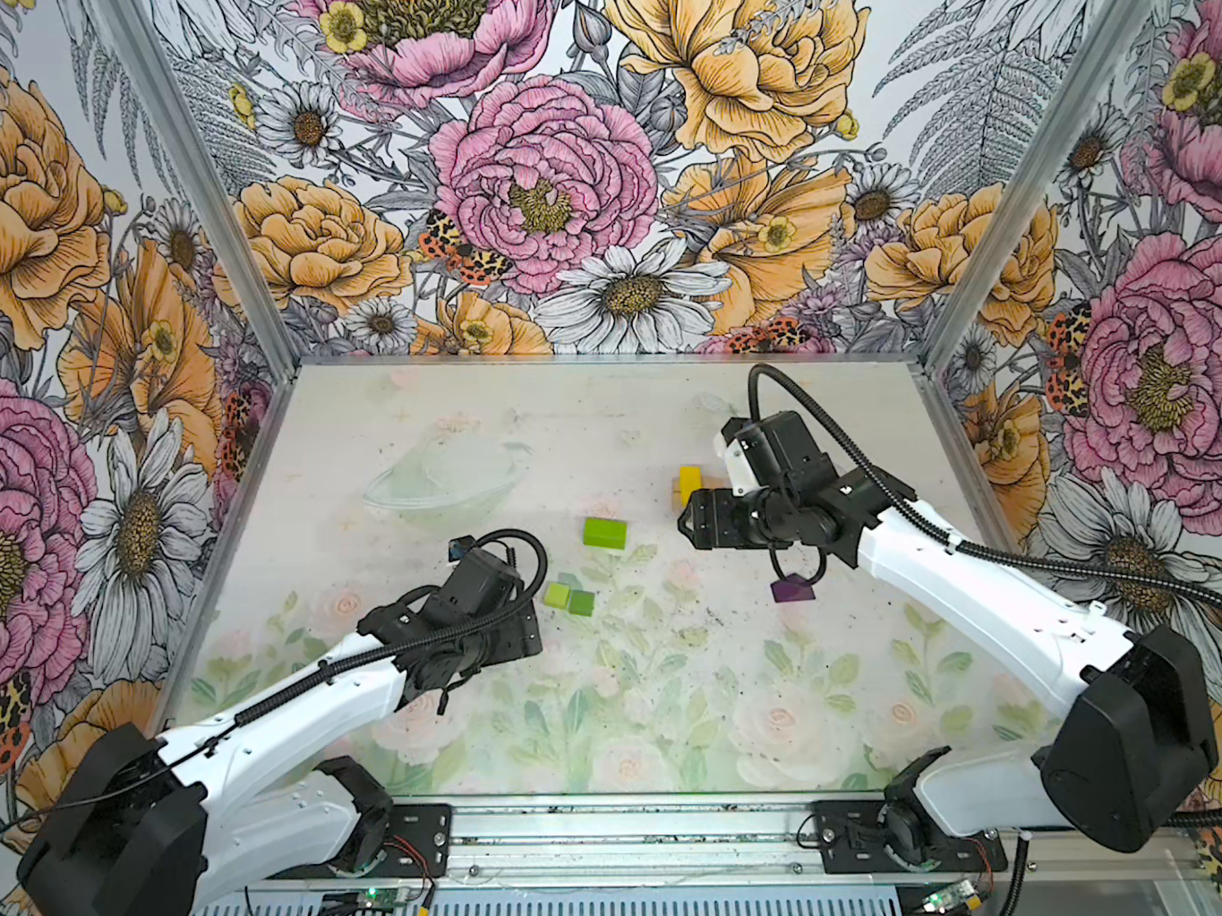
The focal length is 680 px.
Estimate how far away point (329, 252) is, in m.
1.105
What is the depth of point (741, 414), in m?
1.162
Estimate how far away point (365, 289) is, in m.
1.163
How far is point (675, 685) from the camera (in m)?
0.872
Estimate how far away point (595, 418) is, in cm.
116.1
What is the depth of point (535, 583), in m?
0.679
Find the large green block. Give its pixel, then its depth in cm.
(602, 533), 101.7 cm
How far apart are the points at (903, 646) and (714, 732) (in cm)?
28.5
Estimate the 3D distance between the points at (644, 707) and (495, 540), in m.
0.297
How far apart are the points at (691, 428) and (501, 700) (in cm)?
52.6
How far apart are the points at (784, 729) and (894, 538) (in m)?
0.406
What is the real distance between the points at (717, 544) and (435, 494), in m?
0.503
